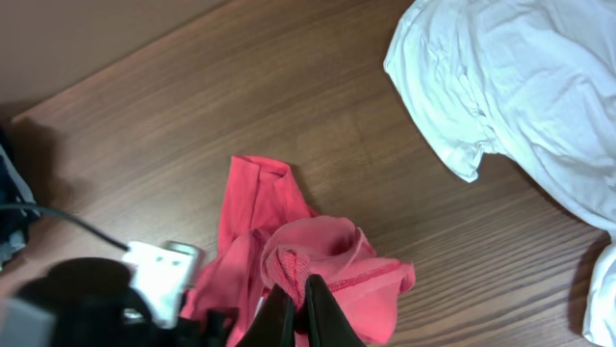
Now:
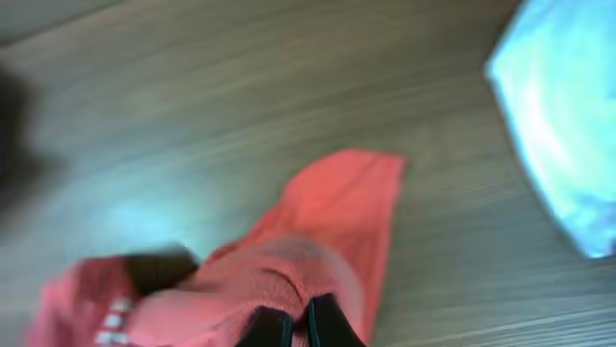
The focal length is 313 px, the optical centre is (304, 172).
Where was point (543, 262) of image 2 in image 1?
[440, 192]
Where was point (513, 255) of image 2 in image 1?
[420, 191]
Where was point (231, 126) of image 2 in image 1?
[211, 136]
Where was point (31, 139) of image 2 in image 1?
[61, 172]
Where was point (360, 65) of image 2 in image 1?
[296, 78]
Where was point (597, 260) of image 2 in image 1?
[473, 183]
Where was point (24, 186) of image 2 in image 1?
[61, 208]
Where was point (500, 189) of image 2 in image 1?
[404, 147]
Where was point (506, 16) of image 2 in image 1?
[391, 29]
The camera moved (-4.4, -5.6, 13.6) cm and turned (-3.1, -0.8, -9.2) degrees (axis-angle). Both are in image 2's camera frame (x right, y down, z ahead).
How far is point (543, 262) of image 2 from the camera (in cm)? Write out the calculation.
Same point in image 1: (440, 192)
Lens distortion: small
Corrected for the turn = (440, 192) rotated by (3.1, 0.8, 9.2) degrees = (441, 197)
Disparity in x = 441 - 543 = -102 px
Pixels from centre = 441 - 304 = 137 px
Depth = (focal length * move right - pixels from centre * move ahead) / disparity = (313 * (-4.4) - 137 * 13.6) / (-102) = (-1377.2 - 1863.2) / (-102) = -3240.4 / (-102) = 31.8 cm
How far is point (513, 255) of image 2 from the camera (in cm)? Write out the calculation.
Same point in image 1: (420, 191)
Lens distortion: small
Corrected for the turn = (420, 191) rotated by (3.1, 0.8, 9.2) degrees = (421, 193)
Disparity in x = 421 - 513 = -92 px
Pixels from centre = 421 - 304 = 117 px
Depth = (focal length * move right - pixels from centre * move ahead) / disparity = (313 * (-4.4) - 117 * 13.6) / (-92) = (-1377.2 - 1591.2) / (-92) = -2968.4 / (-92) = 32.3 cm
